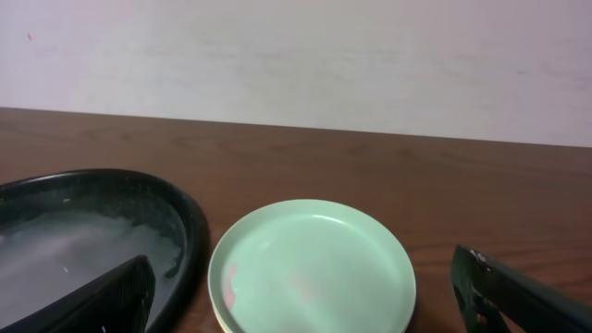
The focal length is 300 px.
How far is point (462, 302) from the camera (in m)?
0.089
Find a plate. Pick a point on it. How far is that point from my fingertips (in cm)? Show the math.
Where the fingertips would meet: pixel (292, 275), depth ≈ 9.5 cm
Plate: pixel (311, 271), depth ≈ 29.8 cm
Ahead = object depth − fingertip depth = 29.8 − 9.5 = 20.3 cm
Right of the fingertips ≈ 1.8 cm
Down from the fingertips ≈ 7.1 cm
Distance = √(ahead² + right² + down²) = √(20.3² + 1.8² + 7.1²) = 21.6 cm
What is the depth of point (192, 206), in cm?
38.0
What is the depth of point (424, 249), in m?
0.336
